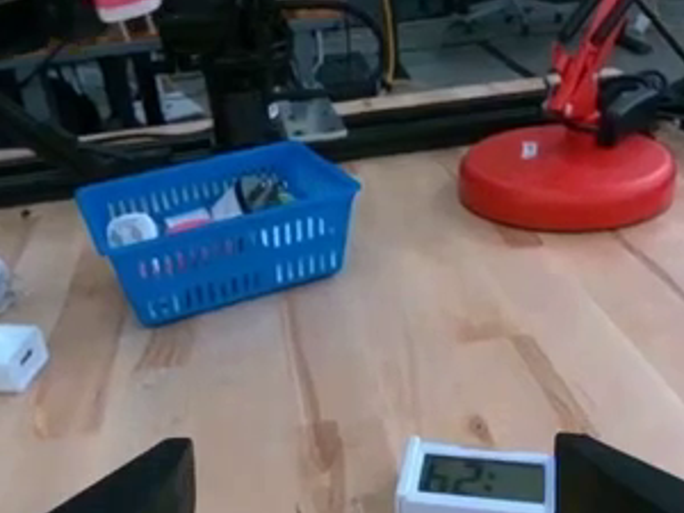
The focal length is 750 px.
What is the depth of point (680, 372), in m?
0.346
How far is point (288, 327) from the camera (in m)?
0.415
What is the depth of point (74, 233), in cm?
56.2
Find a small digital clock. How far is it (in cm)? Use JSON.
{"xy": [477, 491], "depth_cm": 27.8}
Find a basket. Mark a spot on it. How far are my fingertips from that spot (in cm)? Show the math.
Where the fingertips would meet: at (390, 476), depth: about 10.9 cm
Basket: at (235, 261), depth: about 41.9 cm
Forward = object depth - fingertip depth = 41.9 - 10.9 = 31.0 cm
Right of the fingertips: about -5.7 cm
Down from the fingertips: about -6.8 cm
Straight-line distance = sqrt(forward^2 + right^2 + down^2) = sqrt(31.0^2 + (-5.7)^2 + (-6.8)^2) = 32.2 cm
